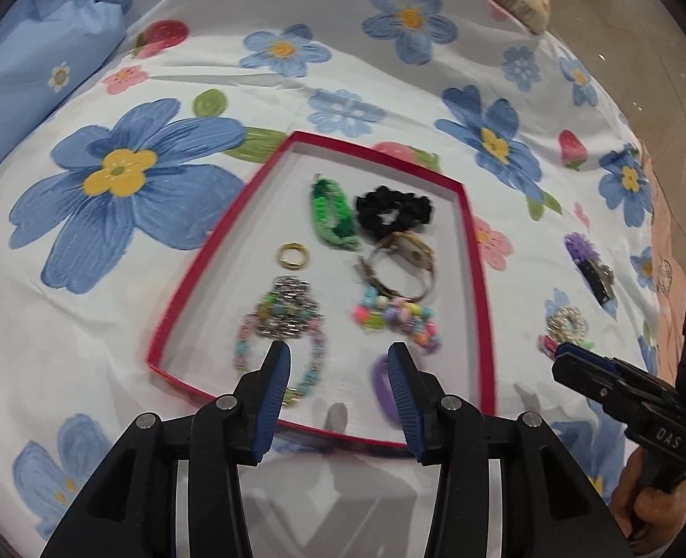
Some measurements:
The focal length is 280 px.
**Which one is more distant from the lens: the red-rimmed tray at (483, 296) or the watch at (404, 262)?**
The farther one is the watch.

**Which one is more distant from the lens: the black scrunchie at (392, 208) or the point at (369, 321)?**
The farther one is the black scrunchie at (392, 208).

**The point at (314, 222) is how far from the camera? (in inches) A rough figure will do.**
About 10 in from the camera.

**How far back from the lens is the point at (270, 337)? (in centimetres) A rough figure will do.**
I'd say 18 cm.

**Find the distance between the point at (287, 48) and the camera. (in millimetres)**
About 337 mm.

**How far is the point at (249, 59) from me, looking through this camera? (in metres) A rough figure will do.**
Somewhere near 0.32 m.

